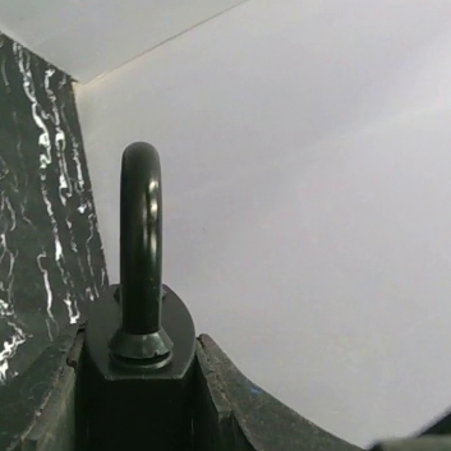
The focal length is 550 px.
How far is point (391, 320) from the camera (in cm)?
65.9
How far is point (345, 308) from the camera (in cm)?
68.4
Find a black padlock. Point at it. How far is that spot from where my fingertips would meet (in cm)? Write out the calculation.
Where the fingertips would meet: at (140, 344), depth ~ 14.9 cm
Black padlock: at (136, 446), depth ~ 11.6 cm
Forward = object depth - fingertip depth = 11.6 - 14.9 = -3.3 cm
Right of the fingertips ~ 0.0 cm
Down from the fingertips ~ 1.8 cm
Straight-line distance = sqrt(forward**2 + right**2 + down**2) = sqrt((-3.3)**2 + 0.0**2 + 1.8**2) = 3.8 cm
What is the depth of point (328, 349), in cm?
69.0
